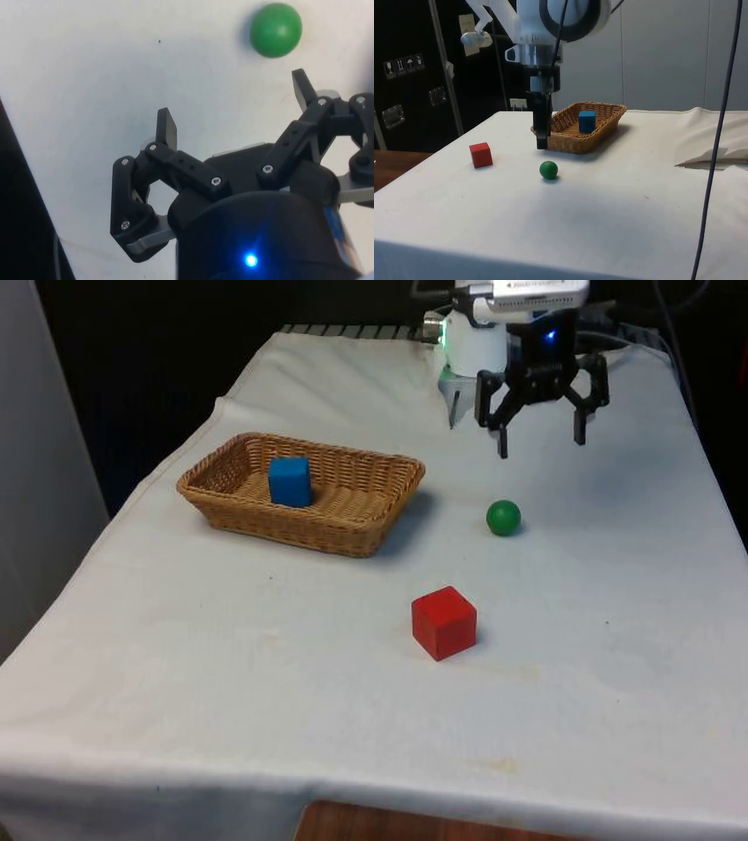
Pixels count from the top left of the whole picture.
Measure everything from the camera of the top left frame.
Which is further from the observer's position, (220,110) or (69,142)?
(69,142)

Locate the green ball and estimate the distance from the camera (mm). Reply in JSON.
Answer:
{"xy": [276, 30], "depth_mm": 285}

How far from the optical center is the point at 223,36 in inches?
13.05

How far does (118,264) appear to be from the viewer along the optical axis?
579 millimetres

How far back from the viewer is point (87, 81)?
1.224 feet

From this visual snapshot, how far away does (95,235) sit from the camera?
0.536 m

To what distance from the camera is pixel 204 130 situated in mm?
400

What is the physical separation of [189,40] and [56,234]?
37.2 centimetres

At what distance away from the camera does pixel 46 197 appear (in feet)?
1.616

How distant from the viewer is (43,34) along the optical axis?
345mm

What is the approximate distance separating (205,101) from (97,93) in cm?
11.6

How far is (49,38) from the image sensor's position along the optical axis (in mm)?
347

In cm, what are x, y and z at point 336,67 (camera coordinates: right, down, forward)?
(14.1, -7.5, 34.1)

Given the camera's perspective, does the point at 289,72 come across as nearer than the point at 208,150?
Yes

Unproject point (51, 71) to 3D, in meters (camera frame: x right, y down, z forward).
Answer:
(-0.141, -0.077, 0.370)

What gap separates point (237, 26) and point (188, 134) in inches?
5.20

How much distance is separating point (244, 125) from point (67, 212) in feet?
0.938

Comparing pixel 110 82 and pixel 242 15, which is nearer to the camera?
pixel 242 15
